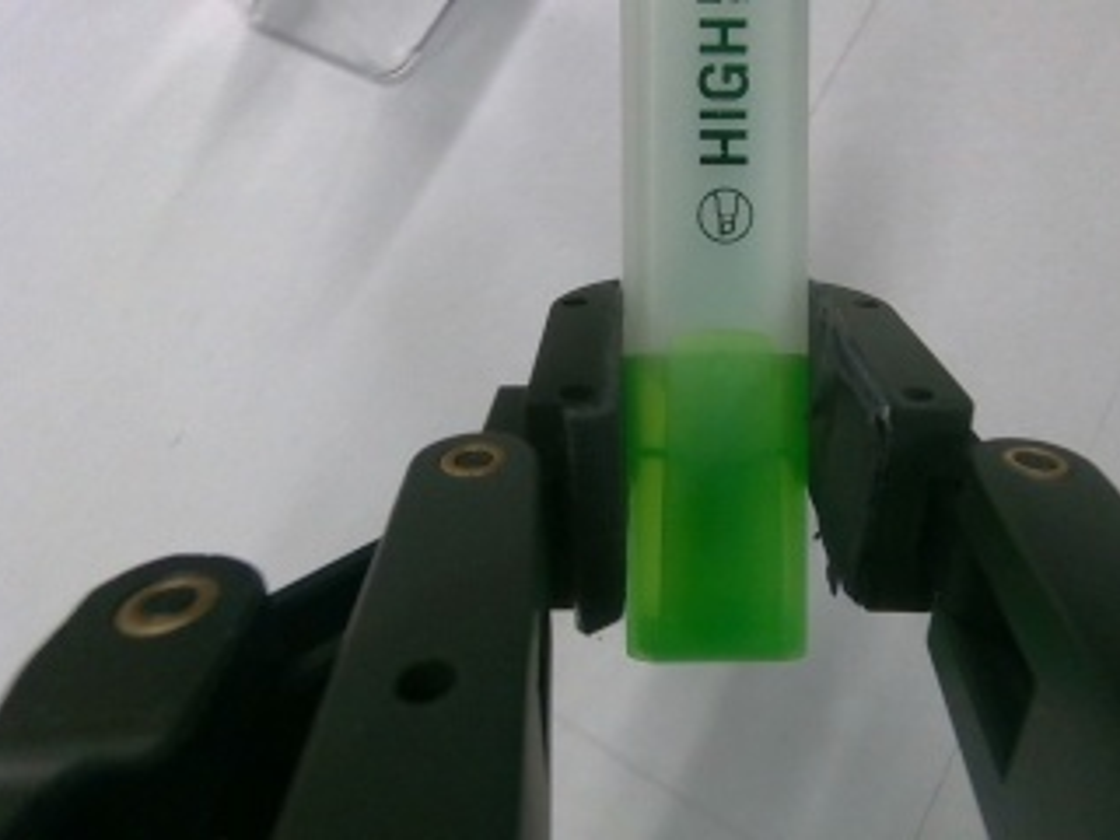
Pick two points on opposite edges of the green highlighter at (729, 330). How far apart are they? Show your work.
Actual size ≈ 2.2 cm
Endpoints: (624, 330), (806, 330)
Apparent size = 806 − 624 = 182 px
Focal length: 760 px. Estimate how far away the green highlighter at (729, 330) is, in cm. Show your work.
Distance = focal length × actual size / apparent size = 760 × 2.2 / 182 = 9.2 cm
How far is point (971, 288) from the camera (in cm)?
17.7
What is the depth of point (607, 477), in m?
0.080
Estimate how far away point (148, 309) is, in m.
0.202
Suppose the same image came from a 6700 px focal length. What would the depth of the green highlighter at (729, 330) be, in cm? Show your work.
Distance = focal length × actual size / apparent size = 6700 × 2.2 / 182 = 81.0 cm
